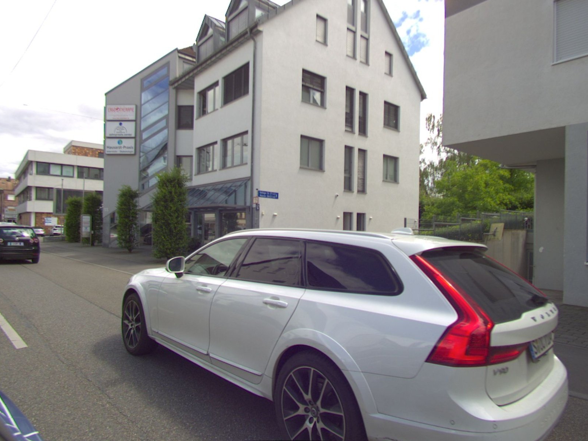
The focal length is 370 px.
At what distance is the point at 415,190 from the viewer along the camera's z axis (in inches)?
962

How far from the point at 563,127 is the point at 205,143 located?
1685cm

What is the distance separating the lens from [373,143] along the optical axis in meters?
21.6

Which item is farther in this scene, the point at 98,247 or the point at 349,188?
the point at 98,247

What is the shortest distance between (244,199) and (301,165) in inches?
129

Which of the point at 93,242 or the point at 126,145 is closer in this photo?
the point at 126,145

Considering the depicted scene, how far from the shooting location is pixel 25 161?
186 ft

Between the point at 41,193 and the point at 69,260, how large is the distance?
1782 inches

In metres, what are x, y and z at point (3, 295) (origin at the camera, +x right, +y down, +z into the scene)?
(-6.15, 1.55, 7.73)

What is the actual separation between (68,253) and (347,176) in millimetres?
16649

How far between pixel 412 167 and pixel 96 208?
74.7 ft

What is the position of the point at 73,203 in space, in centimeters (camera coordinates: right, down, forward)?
(-1926, -150, 3200)

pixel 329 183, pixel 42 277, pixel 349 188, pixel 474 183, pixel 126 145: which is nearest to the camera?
pixel 42 277

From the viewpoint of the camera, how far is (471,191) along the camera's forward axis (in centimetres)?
2903

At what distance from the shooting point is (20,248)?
14.1 m

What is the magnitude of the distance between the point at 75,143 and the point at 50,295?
60661 millimetres

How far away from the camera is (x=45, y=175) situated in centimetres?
5439

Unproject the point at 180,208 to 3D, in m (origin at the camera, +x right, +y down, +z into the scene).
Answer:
(-4.91, -0.50, 15.88)

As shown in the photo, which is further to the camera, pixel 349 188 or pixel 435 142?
pixel 435 142

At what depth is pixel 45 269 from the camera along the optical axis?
13.3 metres

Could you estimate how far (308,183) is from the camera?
718 inches

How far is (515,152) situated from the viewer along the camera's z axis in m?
10.5

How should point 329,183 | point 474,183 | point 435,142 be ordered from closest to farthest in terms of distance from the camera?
1. point 329,183
2. point 474,183
3. point 435,142
